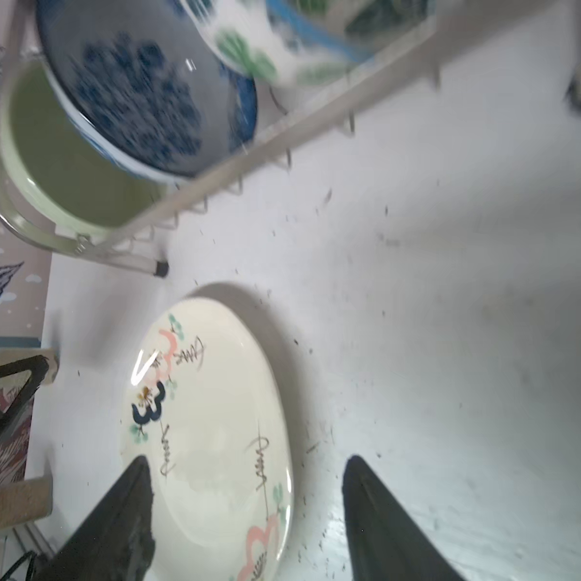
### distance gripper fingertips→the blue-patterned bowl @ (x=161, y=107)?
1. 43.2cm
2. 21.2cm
2.

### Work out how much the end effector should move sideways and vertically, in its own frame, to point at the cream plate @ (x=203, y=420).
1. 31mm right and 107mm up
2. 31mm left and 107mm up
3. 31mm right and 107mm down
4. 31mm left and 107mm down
4.

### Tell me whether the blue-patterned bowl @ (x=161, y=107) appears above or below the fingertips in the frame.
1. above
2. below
1.

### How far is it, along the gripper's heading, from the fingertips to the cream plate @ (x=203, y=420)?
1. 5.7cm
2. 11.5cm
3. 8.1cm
2.

